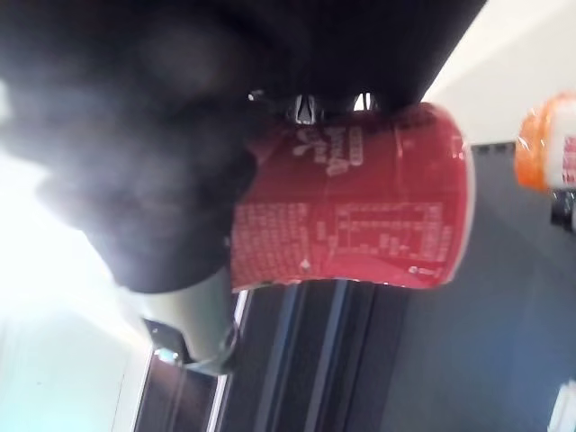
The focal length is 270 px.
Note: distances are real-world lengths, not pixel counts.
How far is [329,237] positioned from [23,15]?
72mm

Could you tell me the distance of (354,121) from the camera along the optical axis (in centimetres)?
8.2

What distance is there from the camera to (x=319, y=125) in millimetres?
83

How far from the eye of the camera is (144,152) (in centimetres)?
4.6

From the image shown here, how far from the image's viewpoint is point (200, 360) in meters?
0.080

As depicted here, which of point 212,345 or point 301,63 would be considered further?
point 212,345

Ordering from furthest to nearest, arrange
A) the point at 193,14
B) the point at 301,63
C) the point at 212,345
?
the point at 212,345 > the point at 301,63 > the point at 193,14

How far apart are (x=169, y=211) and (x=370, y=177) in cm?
5.2

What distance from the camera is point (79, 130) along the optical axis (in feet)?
0.140

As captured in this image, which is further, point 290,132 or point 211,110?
point 290,132

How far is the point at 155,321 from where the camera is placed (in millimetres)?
70

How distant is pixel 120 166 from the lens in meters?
0.047

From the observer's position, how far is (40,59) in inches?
1.44

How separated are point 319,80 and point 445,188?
4.3cm

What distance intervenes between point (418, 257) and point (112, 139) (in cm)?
7.9

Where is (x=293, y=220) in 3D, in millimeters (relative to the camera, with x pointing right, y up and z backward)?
(4, 2, -78)

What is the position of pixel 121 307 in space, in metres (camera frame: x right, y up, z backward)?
(-0.041, -0.020, -0.069)

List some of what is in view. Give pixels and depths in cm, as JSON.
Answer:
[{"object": "red cup", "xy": [360, 199], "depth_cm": 7.4}]
